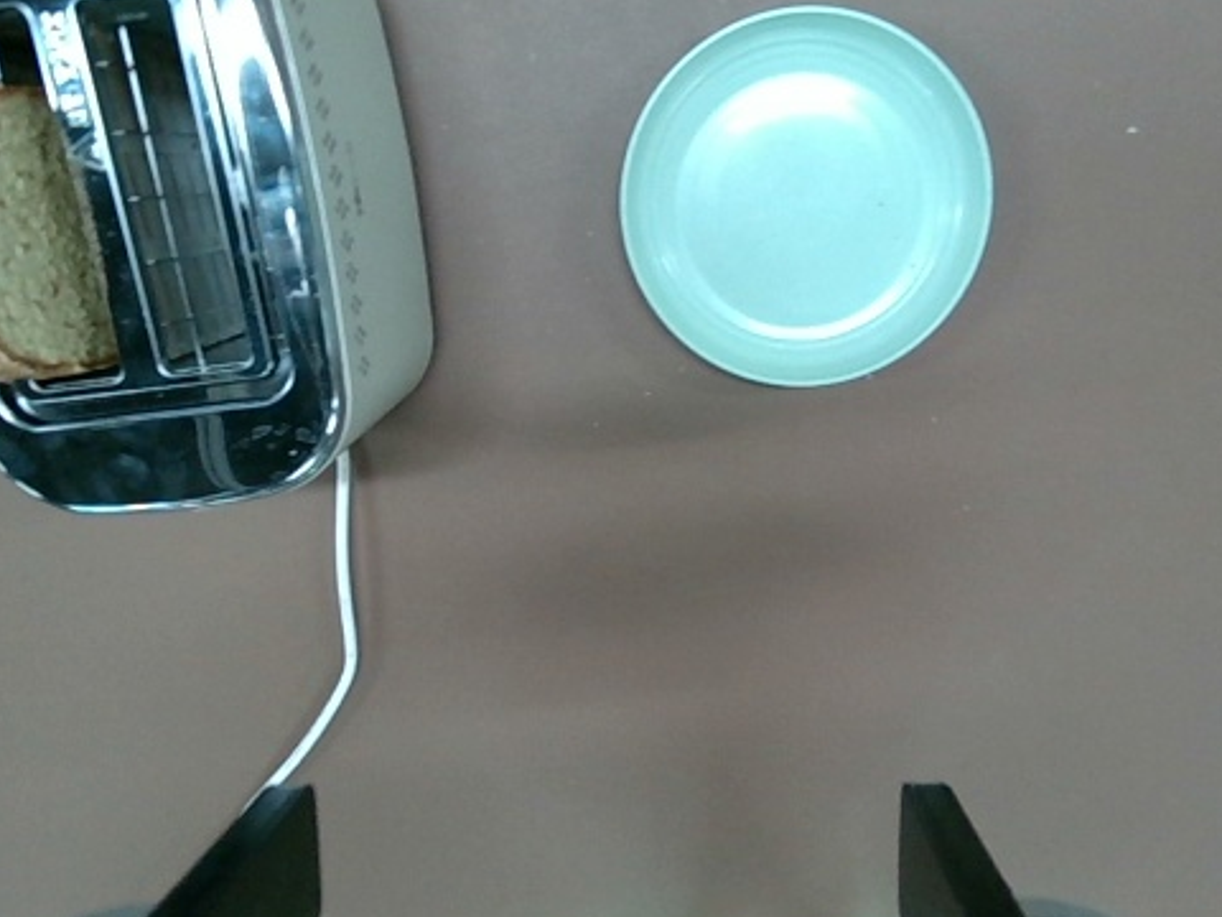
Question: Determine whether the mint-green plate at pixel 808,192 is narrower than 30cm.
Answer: Yes

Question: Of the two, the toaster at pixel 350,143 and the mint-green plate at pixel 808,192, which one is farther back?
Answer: The mint-green plate

